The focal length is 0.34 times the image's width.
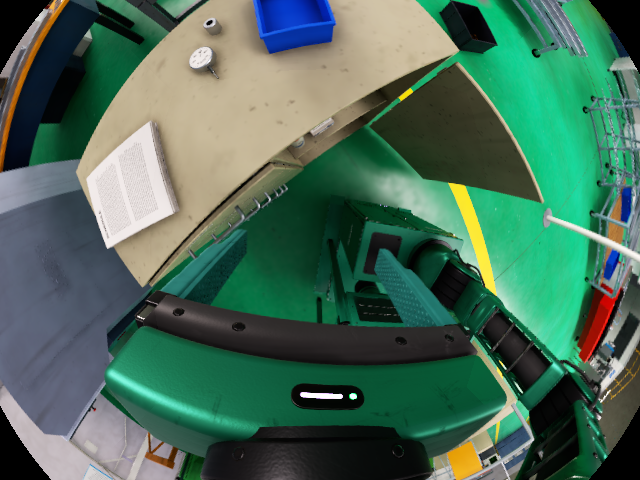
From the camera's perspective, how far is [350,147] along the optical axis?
1.296 meters

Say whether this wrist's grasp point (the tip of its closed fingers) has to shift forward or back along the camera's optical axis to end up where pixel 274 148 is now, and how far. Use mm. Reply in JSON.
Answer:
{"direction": "forward", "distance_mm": 152}

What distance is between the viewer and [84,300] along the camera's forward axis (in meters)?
0.749

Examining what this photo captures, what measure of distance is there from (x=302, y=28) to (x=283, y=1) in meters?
0.160

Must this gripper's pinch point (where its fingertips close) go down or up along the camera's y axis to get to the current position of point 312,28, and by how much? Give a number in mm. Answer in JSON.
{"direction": "up", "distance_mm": 360}

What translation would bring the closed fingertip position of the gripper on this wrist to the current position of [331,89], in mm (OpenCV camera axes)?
(27, -281, 118)

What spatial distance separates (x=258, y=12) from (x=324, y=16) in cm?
12.3

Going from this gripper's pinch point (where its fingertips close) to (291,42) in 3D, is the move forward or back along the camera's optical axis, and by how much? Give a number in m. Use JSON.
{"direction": "forward", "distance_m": 0.064}

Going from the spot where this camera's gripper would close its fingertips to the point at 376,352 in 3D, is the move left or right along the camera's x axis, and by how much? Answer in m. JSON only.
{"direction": "right", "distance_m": 0.026}

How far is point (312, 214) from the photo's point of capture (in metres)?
1.433

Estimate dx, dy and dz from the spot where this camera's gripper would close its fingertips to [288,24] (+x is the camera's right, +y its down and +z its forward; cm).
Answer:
(-5.5, -43.1, 6.3)

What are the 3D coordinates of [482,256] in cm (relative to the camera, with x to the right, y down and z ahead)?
(144.8, 14.7, 155.5)

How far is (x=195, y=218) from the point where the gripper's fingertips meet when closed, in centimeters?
31.9

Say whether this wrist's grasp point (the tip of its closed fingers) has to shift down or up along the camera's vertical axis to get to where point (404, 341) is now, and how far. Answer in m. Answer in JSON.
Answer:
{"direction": "down", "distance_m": 0.027}

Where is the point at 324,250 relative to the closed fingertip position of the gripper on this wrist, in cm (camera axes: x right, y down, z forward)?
(3.5, 5.5, 114.9)

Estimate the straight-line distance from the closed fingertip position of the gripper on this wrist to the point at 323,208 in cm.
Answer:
123.3

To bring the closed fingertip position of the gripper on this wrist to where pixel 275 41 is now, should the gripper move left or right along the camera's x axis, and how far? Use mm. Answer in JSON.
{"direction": "left", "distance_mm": 70}

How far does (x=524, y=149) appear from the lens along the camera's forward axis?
4.053ft

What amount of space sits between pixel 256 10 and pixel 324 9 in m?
0.120

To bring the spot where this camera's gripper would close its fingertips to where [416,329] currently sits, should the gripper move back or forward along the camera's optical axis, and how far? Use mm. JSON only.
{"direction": "back", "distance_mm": 130}
